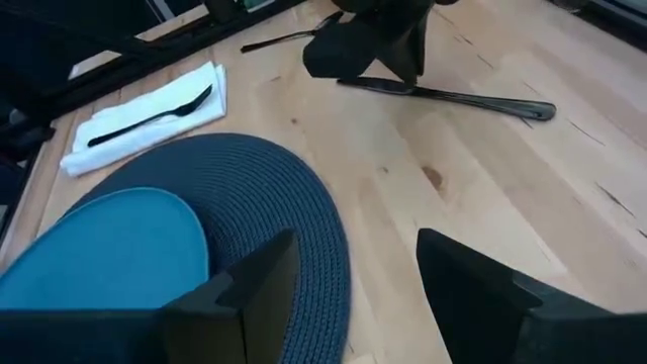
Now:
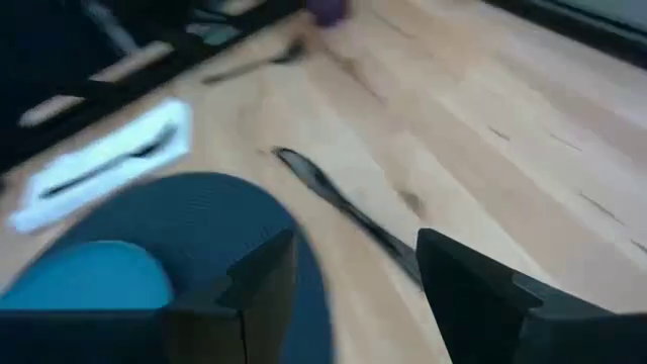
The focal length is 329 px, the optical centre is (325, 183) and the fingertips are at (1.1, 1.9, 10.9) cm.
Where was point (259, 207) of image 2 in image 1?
[291, 172]
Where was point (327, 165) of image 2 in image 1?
[355, 139]
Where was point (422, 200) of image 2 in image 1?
[443, 178]
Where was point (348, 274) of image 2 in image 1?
[371, 242]
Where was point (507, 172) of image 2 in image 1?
[528, 158]
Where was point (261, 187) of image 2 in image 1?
[293, 153]
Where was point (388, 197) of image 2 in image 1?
[411, 172]
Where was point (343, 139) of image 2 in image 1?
[373, 115]
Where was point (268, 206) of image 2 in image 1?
[299, 172]
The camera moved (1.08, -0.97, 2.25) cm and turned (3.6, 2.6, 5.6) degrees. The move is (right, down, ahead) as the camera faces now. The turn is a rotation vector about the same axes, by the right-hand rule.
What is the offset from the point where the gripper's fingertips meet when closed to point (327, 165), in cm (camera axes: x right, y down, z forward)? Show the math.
Same point in image 1: (355, 139)
Lens distortion: small
Corrected for the turn = (355, 139) rotated by (-3.6, -2.6, -5.6) degrees = (336, 158)
Shift in x = 336 - 327 = 9 px, too small to triangulate
Depth ≈ 31.8 cm
Right of the camera = (x - centre x) · depth / focal length = (327 - 325) · 31.8 / 329 = 0.2 cm
Down from the camera = (y - centre y) · depth / focal length = (165 - 183) · 31.8 / 329 = -1.7 cm
From the fingertips = (right, down, depth) - fingertips = (0.2, -1.7, 31.8) - (1.1, 1.9, 10.9) = (-0.9, -3.6, 20.9) cm
Between the fingers? no
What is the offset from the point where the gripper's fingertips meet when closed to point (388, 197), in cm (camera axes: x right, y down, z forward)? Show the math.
Same point in image 1: (411, 172)
Lens distortion: small
Corrected for the turn = (411, 172) rotated by (-3.6, -2.6, -5.6) degrees = (395, 185)
Shift in y = 185 - 197 = -12 px
Pixels from centre = 185 - 183 = 2 px
Depth = (focal length · move down - pixels from centre · move ahead) / shift = (329 · (-0.97) - 2 · 2.25) / (-12) = (-319.13 - 4.5) / (-12) = -323.63 / (-12) = 27.0 cm
Right of the camera = (x - centre x) · depth / focal length = (388 - 325) · 27.0 / 329 = 5.2 cm
Down from the camera = (y - centre y) · depth / focal length = (197 - 183) · 27.0 / 329 = 1.1 cm
From the fingertips = (right, down, depth) - fingertips = (5.2, 1.1, 27.0) - (1.1, 1.9, 10.9) = (4.1, -0.8, 16.1) cm
Between the fingers? no
